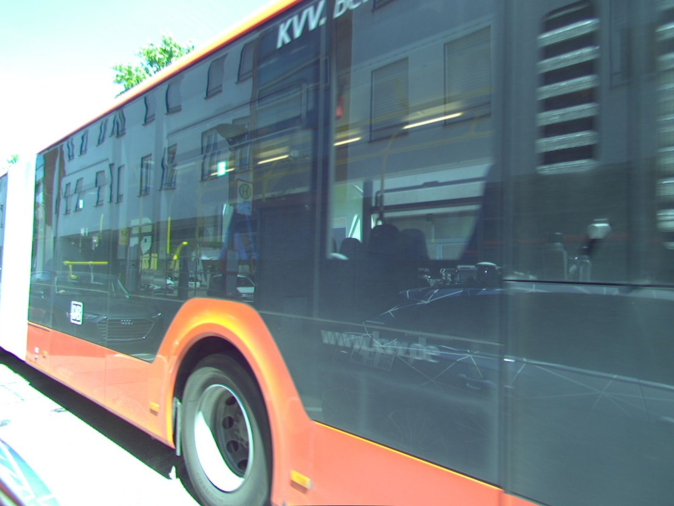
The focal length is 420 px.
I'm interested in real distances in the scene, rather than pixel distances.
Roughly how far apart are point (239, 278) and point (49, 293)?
2477mm

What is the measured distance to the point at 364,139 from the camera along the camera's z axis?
180 centimetres

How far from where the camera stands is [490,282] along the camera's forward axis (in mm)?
3793

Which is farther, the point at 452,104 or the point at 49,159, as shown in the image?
the point at 49,159

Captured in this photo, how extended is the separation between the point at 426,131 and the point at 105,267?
4015mm

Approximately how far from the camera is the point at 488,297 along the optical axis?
3638 mm

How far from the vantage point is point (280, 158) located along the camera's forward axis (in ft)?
7.13

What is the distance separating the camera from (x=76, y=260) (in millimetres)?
4822

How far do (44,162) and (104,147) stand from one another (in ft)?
5.67

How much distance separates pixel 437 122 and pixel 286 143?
864 millimetres

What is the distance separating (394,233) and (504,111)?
57cm

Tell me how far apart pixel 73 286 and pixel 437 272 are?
11.4 ft

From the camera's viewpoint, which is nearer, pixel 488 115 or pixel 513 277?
pixel 488 115

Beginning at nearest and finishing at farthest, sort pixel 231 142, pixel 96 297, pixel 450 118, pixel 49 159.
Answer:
pixel 450 118, pixel 231 142, pixel 96 297, pixel 49 159

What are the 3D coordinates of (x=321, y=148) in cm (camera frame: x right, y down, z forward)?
(-7, -47, 194)

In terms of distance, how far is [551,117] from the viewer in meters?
1.38

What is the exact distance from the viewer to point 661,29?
43.7 inches

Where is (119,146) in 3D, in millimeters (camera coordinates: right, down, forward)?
(-1911, -913, 3740)

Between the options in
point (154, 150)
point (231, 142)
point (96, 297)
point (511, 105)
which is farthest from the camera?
point (96, 297)

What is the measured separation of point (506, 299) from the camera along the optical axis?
368 centimetres

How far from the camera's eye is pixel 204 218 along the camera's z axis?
2.63 metres

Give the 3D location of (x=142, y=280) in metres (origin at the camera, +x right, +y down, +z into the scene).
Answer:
(-1.38, 0.19, 3.01)

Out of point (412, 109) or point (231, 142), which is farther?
point (231, 142)
